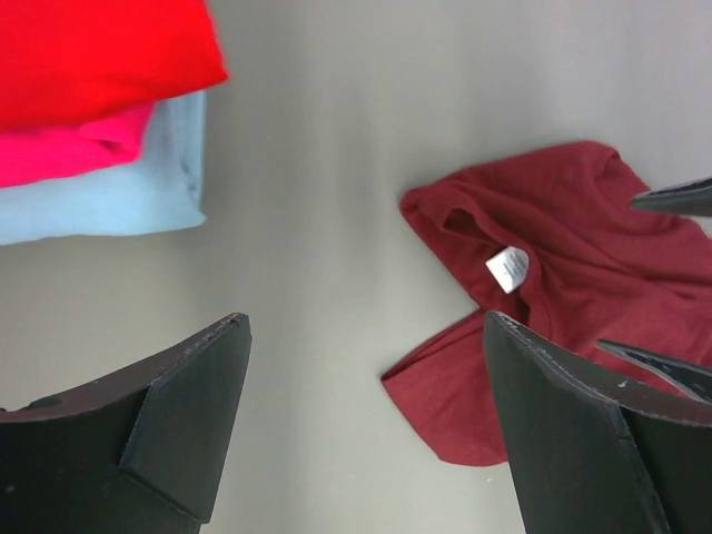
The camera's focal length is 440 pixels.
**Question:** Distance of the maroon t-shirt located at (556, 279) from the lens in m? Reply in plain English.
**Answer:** Close to 0.343 m.

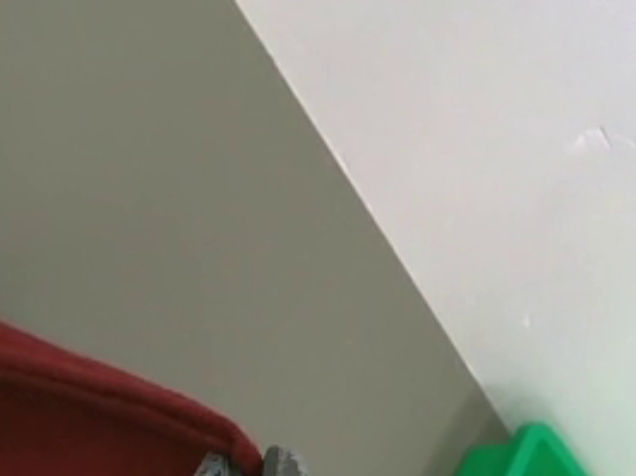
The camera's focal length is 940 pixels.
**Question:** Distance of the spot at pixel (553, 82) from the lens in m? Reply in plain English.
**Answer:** Close to 0.505 m.

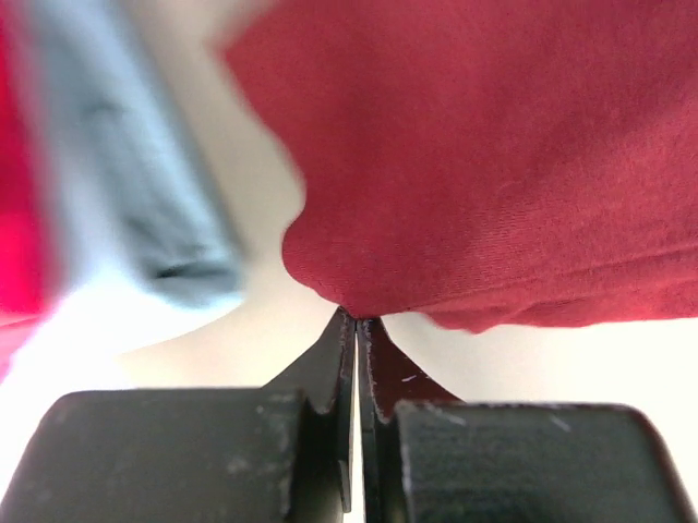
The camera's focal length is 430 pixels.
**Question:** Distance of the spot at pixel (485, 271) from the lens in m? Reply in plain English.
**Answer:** Close to 0.138 m.

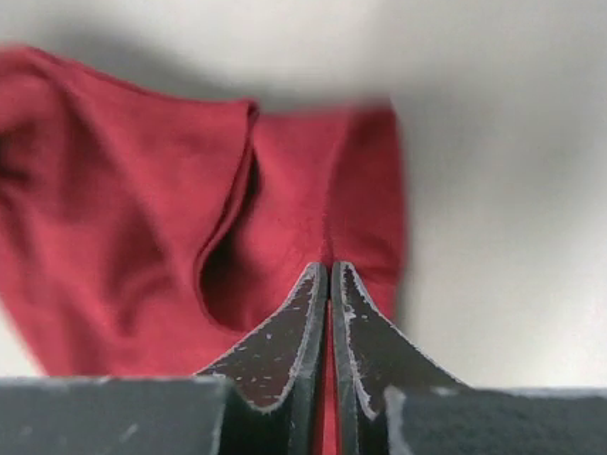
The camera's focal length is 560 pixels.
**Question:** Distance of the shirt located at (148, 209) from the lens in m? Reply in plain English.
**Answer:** Close to 0.271 m.

